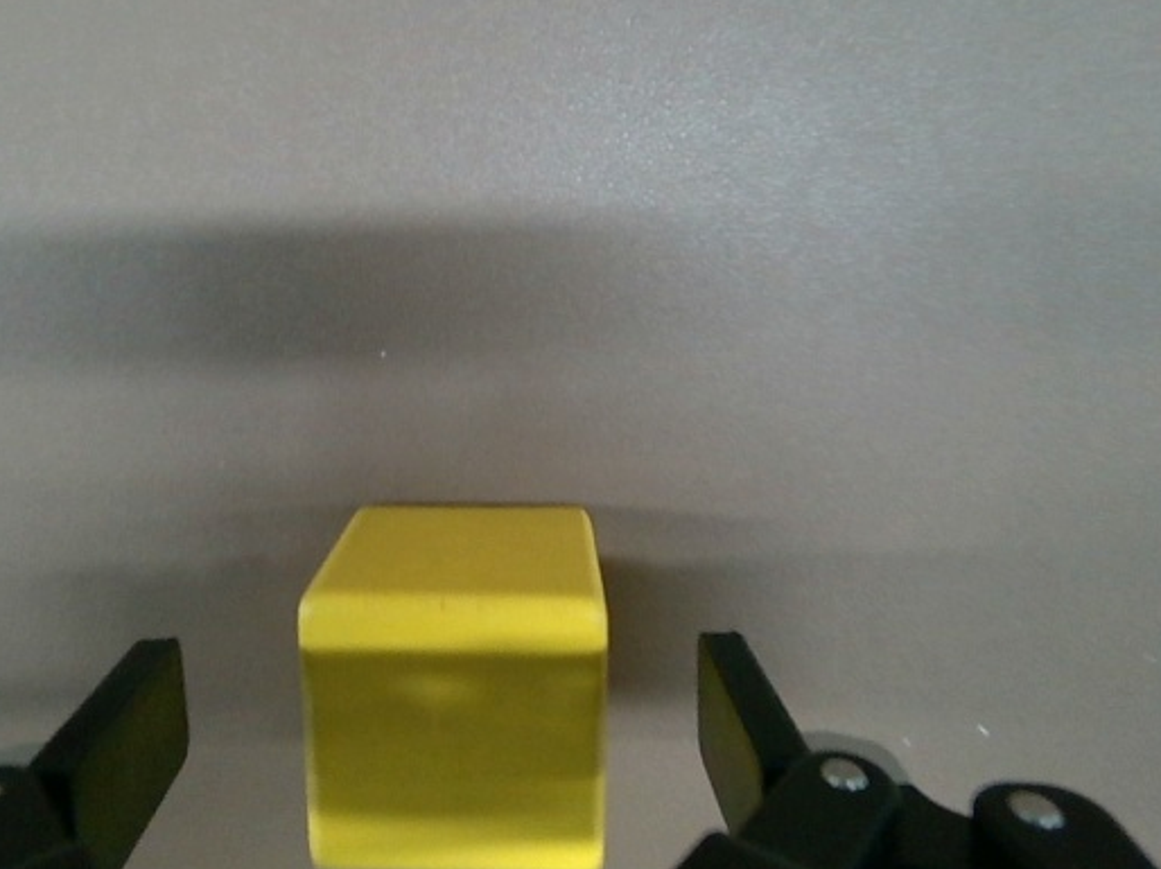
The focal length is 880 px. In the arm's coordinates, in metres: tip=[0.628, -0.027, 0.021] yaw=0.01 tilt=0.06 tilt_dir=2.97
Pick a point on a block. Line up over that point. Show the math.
Block: pixel (455, 698)
Going straight down, the gripper lands at: (442, 655)
Offset right in the image ≈ 0.005 m
Offset up in the image ≈ 0.007 m, ignoring height (the point only appears below the landing spot because of the viewpoint)
Image right, in the arm's axes = (cos(yaw), sin(yaw)) = (cos(0.01), sin(0.01)) = (1.000, 0.010)
Image up, in the arm's axes = (-sin(yaw), cos(yaw)) = (-0.010, 1.000)
Move = offset right × image right + offset up × image up = 0.005 × (1.000, 0.010) + 0.007 × (-0.010, 1.000) = (0.005, 0.007) m
Target = tip + move = (0.628, -0.027) + (0.005, 0.007) = (0.633, -0.020) m
Length of the move = √(0.005² + 0.007²) = 0.009 m
Lined up to begin with (within 0.02 m)? 0.009 < 0.02, so yes
